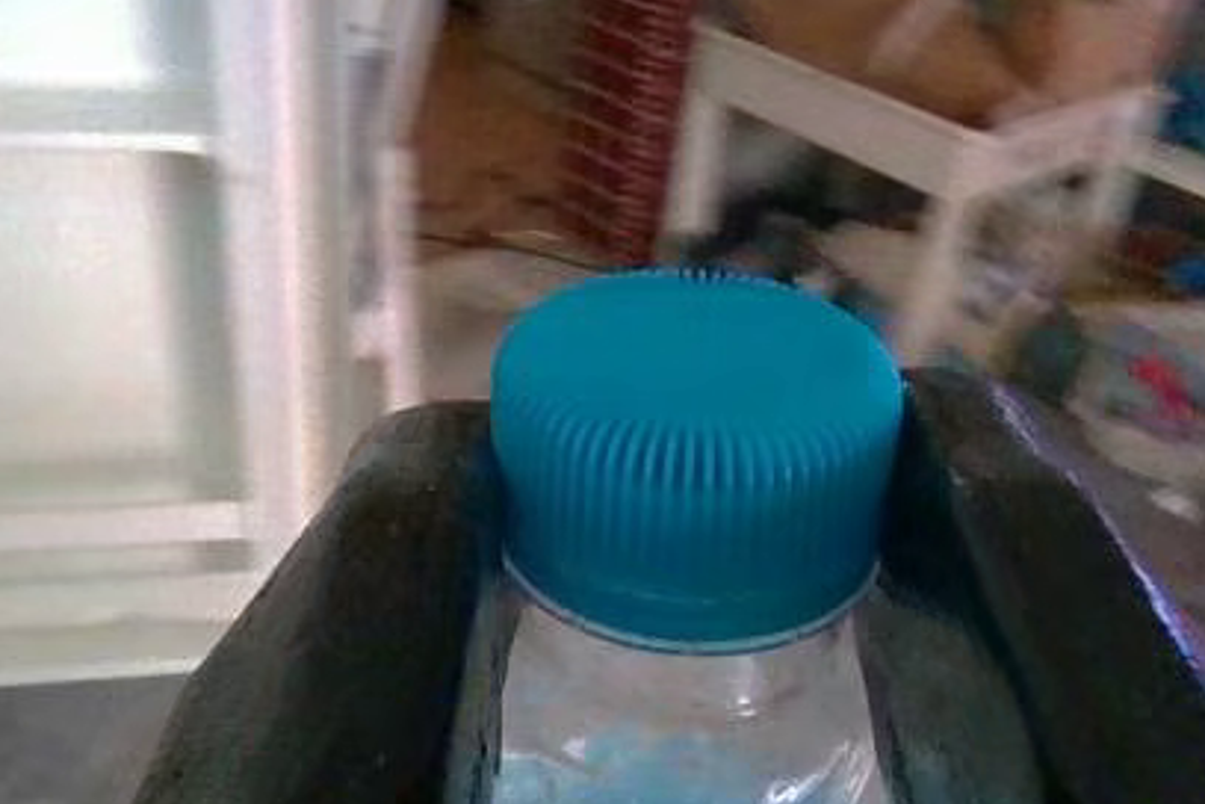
Does the width of the blue cap at (x=692, y=424) exceed 5.8 cm?
no
Guess how far the blue cap at (x=692, y=424) is from the lens.
approx. 7.9 cm
